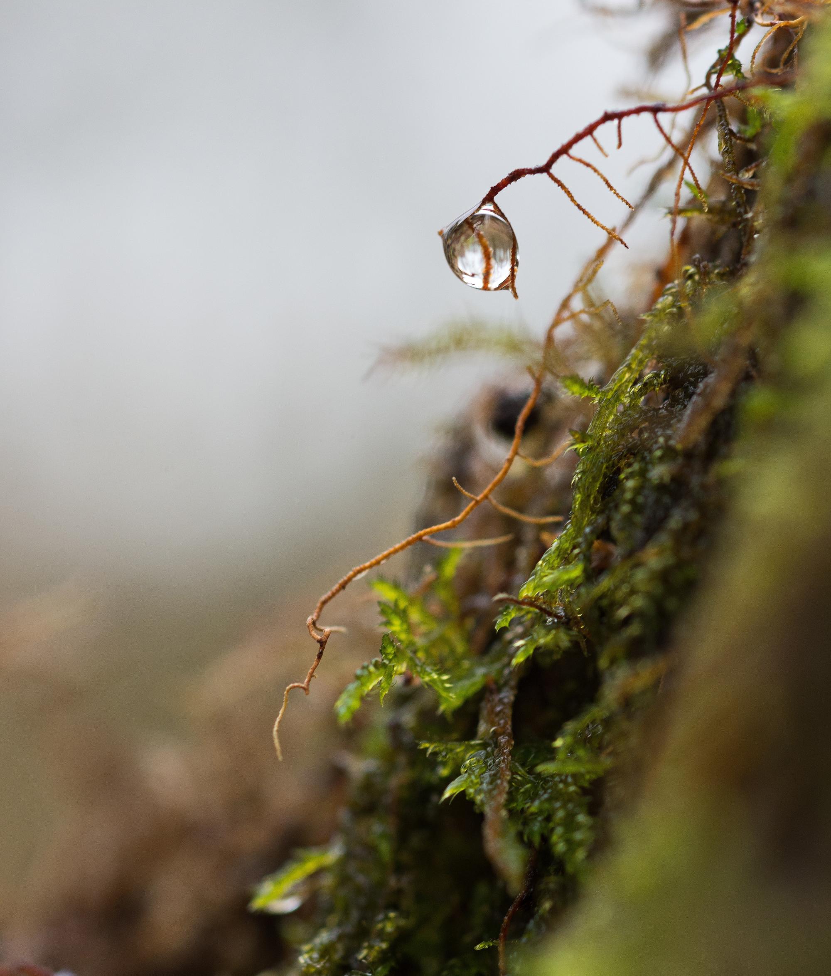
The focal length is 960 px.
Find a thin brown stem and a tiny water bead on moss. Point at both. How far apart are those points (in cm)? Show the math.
Thin brown stem: at (619, 116), depth ≈ 4.0 cm
Tiny water bead on moss: at (483, 249), depth ≈ 4.4 cm
Gap in the image plane ≈ 0.7 cm
Depth gap = 4.4 − 4.0 = 0.4 cm
Distance = √(gap in the image plane² + depth gap²) = √(0.7² + 0.4²) = 0.8 cm
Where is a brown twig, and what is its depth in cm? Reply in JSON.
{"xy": [537, 386], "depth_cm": 4.5}
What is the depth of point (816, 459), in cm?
2.7
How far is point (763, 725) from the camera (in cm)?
2.7
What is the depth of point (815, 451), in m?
0.027
